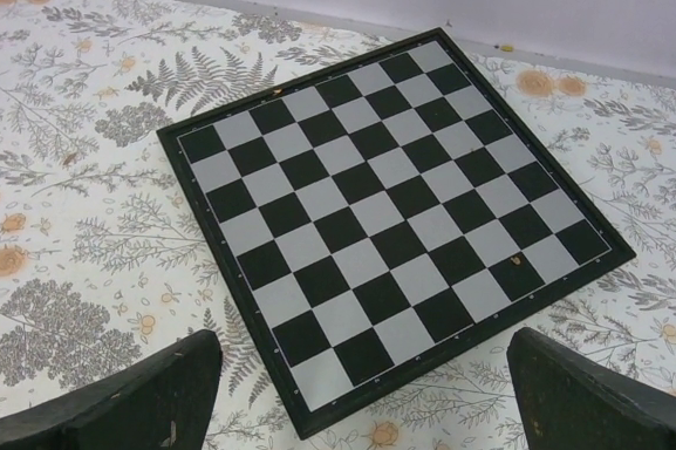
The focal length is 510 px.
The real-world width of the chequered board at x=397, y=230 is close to 31.0 centimetres.
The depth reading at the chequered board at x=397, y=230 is 43.4 centimetres.
